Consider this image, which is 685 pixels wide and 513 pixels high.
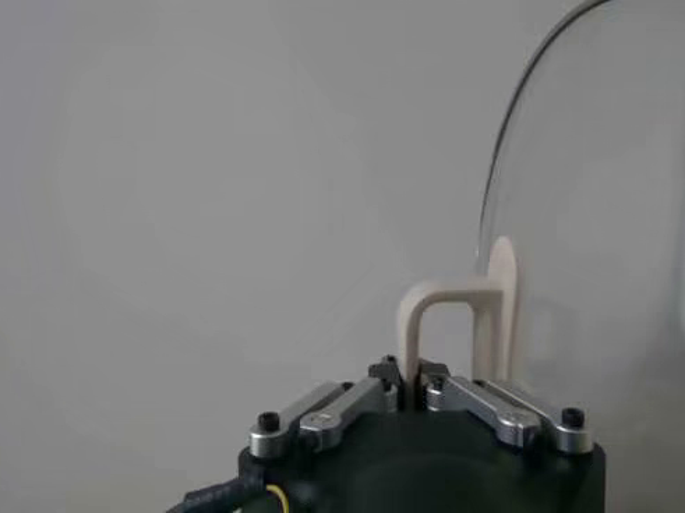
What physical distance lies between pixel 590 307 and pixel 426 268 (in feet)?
0.71

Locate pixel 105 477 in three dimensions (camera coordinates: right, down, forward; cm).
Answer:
(-40.7, 38.1, 81.7)

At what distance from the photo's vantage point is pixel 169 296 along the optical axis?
682 mm

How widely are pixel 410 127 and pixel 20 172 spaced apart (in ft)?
1.78

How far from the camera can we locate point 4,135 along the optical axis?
66.0 cm

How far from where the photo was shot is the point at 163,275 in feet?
2.21

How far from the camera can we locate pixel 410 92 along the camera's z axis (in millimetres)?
531

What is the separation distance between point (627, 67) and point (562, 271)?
242 mm

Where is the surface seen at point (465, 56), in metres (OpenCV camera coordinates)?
(0.139, -0.225, 0.507)

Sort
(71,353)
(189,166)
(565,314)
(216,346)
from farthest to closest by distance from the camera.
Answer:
(71,353) → (216,346) → (189,166) → (565,314)

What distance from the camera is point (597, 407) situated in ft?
1.96

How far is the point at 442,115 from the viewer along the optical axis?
530mm

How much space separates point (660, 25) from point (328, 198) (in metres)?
0.42

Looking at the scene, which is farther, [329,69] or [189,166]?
[189,166]

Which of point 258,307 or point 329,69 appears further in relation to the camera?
point 258,307

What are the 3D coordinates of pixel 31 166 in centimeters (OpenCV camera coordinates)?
(-42.6, -12.3, 66.6)

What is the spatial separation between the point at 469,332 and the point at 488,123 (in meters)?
0.27

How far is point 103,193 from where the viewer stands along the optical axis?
65.6 centimetres

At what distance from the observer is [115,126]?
2.045ft

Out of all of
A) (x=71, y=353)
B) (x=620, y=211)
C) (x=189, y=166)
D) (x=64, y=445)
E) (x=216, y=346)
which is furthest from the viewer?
(x=64, y=445)

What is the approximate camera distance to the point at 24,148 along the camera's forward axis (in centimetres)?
66.0

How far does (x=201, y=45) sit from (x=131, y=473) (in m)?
0.69

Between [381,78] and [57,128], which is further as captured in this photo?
[57,128]
